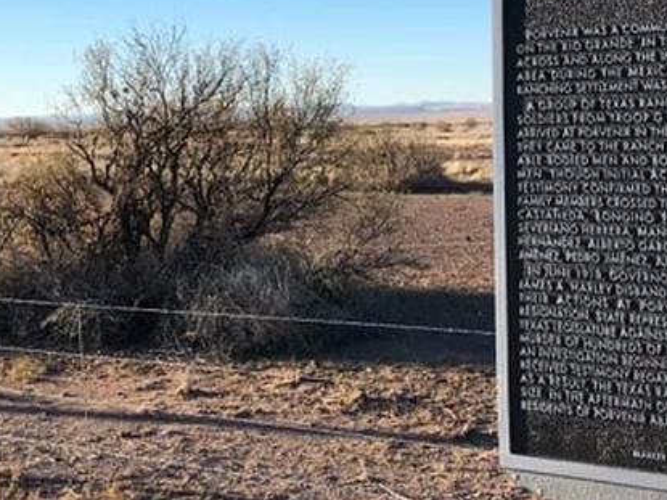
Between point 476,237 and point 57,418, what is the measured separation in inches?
408

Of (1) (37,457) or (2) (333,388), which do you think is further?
(2) (333,388)

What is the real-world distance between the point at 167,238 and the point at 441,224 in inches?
341

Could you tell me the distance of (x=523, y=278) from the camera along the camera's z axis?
140 inches

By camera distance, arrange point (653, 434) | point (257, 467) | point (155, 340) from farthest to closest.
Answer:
point (155, 340), point (257, 467), point (653, 434)

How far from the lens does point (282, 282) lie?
416 inches

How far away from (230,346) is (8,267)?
2995 mm

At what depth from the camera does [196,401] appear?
861 centimetres

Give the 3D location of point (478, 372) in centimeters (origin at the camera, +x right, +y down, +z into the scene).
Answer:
(117, 99, 905)

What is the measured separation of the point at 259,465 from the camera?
692cm

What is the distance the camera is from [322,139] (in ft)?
40.0

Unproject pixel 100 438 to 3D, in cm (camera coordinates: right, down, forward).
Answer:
(-153, 123, 757)

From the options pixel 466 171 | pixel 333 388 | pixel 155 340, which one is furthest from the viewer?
pixel 466 171

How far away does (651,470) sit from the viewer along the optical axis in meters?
3.33

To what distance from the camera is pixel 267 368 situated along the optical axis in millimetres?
9654

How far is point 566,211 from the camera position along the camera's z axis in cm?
343

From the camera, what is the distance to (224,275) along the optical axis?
35.2 feet

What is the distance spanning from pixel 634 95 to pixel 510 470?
1.30 m

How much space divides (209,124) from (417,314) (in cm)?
293

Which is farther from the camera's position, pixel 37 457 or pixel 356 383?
pixel 356 383

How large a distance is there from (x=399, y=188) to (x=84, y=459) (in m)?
19.1

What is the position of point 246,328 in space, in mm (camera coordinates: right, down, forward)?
(-776, 707, 10234)

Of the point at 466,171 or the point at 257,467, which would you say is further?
the point at 466,171
